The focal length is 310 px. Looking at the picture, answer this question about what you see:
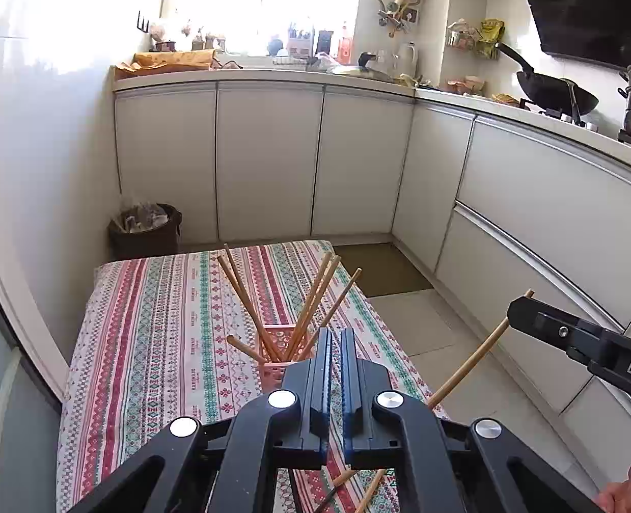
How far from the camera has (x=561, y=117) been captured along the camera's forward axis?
2.074 feet

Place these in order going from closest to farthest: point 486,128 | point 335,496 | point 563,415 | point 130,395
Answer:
point 335,496, point 130,395, point 563,415, point 486,128

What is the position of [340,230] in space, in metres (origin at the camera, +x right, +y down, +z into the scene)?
(0.111, -0.119, 1.405)

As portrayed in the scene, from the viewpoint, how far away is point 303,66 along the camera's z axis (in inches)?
52.74

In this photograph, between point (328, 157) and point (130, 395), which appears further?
point (328, 157)

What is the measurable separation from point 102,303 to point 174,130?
2.336 feet

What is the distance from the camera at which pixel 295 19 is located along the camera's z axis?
1321 mm

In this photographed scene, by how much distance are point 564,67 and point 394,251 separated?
1.218 meters

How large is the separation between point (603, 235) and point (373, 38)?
1.538 metres

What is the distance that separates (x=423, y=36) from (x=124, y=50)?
1495 mm

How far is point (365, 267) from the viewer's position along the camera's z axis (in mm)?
1331

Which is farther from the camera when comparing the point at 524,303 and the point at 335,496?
the point at 335,496

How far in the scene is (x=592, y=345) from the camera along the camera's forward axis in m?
0.088

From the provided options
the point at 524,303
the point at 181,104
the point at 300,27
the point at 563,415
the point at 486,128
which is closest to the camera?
the point at 524,303

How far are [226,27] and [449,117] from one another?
4.104 ft

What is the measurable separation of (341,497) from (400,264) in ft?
3.797

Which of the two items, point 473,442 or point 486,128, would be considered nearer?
point 473,442

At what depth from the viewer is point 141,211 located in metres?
1.018

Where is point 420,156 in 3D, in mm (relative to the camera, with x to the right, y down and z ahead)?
(421, -408, 1175)

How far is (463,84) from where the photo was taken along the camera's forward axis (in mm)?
1298

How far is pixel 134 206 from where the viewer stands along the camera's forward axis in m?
1.028

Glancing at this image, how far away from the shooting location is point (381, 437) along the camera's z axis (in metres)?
0.068

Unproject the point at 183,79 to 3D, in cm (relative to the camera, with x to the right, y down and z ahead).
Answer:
(-46.3, -60.5, 88.7)
